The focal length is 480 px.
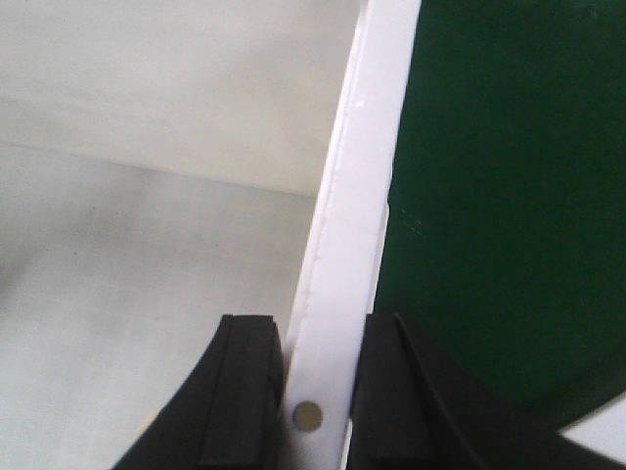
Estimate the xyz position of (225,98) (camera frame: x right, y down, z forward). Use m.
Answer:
(-0.047, -0.067, 0.265)

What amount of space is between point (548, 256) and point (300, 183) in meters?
0.221

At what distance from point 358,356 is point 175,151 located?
0.888 feet

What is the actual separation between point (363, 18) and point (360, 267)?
0.088 m

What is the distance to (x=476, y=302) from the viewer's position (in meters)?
0.396

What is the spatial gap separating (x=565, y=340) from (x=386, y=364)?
1.136ft

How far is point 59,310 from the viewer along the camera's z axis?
35.0cm

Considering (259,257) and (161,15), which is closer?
(161,15)

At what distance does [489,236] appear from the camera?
1.372ft

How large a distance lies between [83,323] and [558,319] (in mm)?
359

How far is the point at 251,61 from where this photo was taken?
0.235 metres

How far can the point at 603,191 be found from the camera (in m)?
0.430

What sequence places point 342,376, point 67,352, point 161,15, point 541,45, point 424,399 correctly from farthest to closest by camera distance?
point 541,45 → point 67,352 → point 161,15 → point 342,376 → point 424,399

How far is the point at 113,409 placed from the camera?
320 millimetres

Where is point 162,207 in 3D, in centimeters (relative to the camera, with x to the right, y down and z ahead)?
(-11.4, -1.1, 37.2)

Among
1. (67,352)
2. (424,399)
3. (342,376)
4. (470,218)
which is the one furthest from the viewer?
(470,218)

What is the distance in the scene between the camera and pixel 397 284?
0.401 metres

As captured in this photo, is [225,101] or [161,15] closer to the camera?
[161,15]

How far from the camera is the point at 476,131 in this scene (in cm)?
45.8

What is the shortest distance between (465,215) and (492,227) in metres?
0.025

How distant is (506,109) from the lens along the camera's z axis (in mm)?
465

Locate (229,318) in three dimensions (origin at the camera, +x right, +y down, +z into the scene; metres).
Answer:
(-0.018, 0.021, 0.107)
